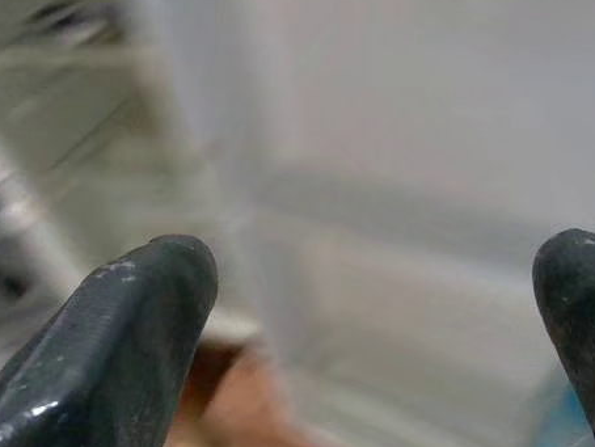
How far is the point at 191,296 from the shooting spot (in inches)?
3.61

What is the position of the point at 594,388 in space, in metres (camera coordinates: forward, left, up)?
(0.079, -0.046, -0.026)

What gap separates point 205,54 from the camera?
0.37 m

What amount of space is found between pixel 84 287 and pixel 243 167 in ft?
1.15

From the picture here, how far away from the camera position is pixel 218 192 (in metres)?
0.42

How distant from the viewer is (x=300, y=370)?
56.3cm

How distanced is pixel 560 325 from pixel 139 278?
0.07 m

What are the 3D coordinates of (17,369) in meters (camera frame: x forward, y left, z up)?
(0.062, 0.031, -0.016)

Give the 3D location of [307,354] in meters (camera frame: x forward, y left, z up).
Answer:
(0.565, -0.010, -0.139)

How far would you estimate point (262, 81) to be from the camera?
1.272 feet

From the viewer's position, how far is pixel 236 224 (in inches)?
17.59

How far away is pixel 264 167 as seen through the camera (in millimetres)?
422

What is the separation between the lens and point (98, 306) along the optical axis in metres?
0.07

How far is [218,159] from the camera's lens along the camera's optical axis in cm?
41.4
